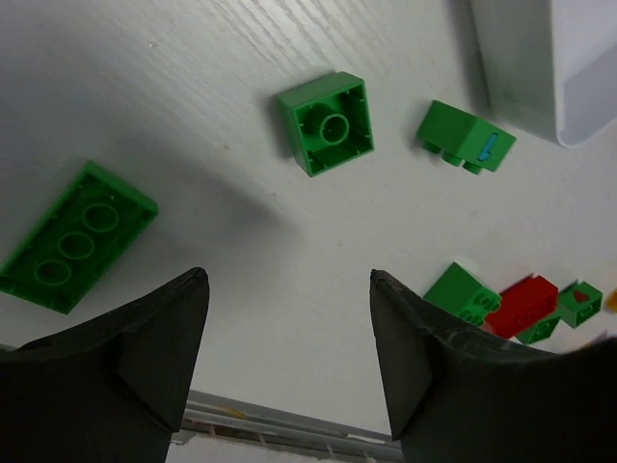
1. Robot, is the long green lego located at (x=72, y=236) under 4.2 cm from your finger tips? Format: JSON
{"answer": false}
